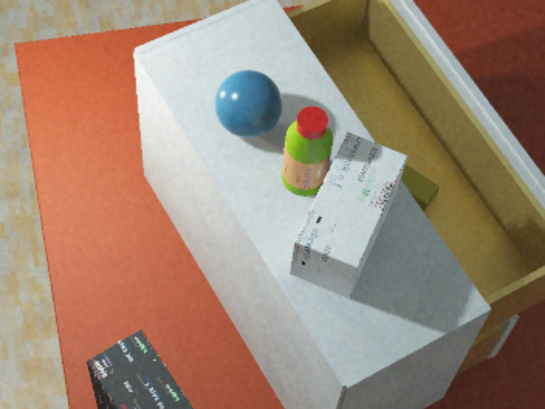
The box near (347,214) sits 1.15 meters from the camera.
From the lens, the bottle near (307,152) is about 1.17 meters away.
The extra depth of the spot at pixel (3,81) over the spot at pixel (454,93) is 1.03 meters.
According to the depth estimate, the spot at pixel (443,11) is 1.70 meters from the camera.
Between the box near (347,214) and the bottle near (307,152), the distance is 0.07 meters.
